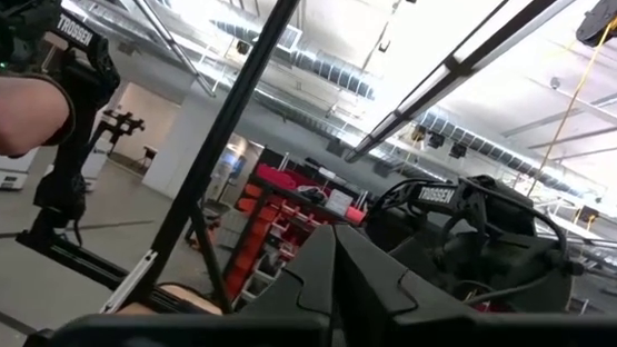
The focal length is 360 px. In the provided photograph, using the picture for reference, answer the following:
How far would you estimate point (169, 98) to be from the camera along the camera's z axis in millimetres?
4968

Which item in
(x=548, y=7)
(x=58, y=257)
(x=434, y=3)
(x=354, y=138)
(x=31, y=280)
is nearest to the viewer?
(x=58, y=257)

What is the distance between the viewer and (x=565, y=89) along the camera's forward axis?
3.106m

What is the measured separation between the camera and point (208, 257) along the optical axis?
2.382ft

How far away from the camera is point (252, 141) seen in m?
4.864

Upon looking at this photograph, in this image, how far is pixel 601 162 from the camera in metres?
3.796

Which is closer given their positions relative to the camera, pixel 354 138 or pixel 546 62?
pixel 546 62

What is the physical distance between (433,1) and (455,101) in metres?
1.452

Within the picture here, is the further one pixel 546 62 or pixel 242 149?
pixel 242 149

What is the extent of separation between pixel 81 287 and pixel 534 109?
4116 millimetres

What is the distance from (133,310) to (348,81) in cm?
347.6

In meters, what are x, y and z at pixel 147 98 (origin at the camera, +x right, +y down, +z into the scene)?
(-2.244, -1.043, 4.925)

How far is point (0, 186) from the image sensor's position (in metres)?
3.135

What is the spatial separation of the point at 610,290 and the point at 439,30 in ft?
12.953

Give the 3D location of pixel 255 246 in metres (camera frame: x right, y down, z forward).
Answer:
(-0.370, 0.503, 2.470)

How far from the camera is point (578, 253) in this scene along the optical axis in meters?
4.483

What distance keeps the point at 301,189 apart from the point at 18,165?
9.103 ft

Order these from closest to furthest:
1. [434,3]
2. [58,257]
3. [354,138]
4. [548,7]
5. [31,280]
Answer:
[58,257], [548,7], [31,280], [434,3], [354,138]

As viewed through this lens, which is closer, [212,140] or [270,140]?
[212,140]

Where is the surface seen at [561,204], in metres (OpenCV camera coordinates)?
(3.069, 0.372, 4.435)

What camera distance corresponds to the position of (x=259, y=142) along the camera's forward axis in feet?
15.996

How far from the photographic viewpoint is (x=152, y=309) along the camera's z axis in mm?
704

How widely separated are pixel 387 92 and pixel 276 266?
2308 mm
